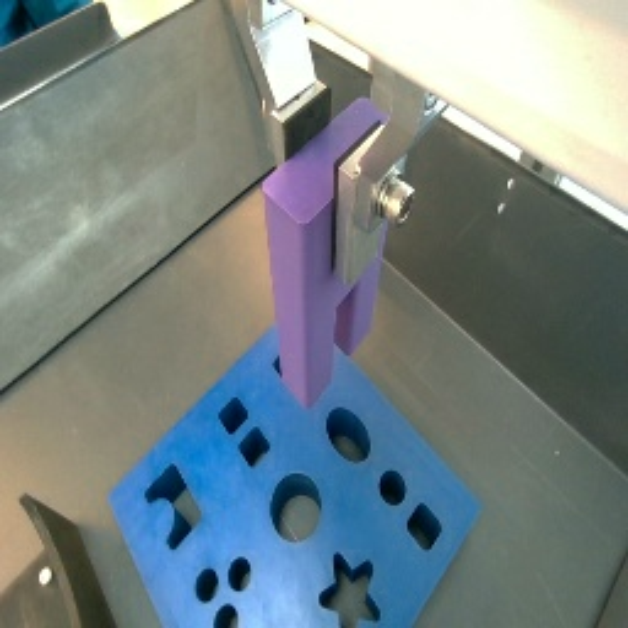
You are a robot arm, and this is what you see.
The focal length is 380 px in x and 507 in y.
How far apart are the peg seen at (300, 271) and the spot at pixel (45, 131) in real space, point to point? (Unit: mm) Approx. 457mm
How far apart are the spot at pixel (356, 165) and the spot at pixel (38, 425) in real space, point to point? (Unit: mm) Approx. 461mm
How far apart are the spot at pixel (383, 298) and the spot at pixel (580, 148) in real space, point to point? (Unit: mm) Approx. 413mm
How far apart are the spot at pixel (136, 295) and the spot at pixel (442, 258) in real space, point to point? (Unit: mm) Approx. 385mm
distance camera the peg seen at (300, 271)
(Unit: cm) Approx. 13.6cm
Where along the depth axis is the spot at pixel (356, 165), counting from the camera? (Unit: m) Approx. 0.115m
